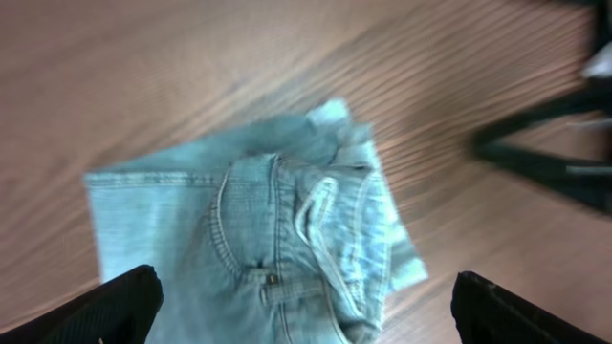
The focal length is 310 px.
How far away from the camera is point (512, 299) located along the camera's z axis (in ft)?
0.238

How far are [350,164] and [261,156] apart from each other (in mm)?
87

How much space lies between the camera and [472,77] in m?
0.330

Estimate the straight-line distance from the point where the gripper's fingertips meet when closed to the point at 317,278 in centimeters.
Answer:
20.3

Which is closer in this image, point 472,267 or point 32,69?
point 32,69

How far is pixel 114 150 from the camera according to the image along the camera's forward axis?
29.1 cm

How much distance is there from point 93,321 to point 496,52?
0.400 meters

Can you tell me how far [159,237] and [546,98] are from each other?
43.7cm

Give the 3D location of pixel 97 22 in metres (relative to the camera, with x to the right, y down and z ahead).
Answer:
(-0.193, -0.138, 0.282)

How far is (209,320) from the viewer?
0.961 ft

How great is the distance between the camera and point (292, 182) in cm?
28.4

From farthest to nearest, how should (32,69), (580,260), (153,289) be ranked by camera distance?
(580,260)
(32,69)
(153,289)

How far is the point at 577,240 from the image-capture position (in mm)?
360

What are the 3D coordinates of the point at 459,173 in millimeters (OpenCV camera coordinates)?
(165, 1, 336)

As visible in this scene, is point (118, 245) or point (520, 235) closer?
point (118, 245)

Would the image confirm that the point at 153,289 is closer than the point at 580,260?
Yes

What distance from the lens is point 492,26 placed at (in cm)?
32.9

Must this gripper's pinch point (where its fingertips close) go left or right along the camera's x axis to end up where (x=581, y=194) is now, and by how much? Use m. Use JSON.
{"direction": "right", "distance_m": 0.134}

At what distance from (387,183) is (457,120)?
0.102 metres

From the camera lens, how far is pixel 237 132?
0.304 metres

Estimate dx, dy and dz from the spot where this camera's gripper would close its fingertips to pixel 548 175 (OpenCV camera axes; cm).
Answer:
(12.8, -3.2, 6.7)

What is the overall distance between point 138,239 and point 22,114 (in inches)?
6.01

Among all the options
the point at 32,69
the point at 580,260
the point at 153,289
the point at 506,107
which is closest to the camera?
the point at 153,289

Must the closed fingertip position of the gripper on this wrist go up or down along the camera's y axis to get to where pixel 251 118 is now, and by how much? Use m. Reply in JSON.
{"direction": "up", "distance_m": 0.088}

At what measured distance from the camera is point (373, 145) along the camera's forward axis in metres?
0.320

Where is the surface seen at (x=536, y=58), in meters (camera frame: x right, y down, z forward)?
(0.253, -0.126, 0.338)

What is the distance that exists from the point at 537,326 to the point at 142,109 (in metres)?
0.319
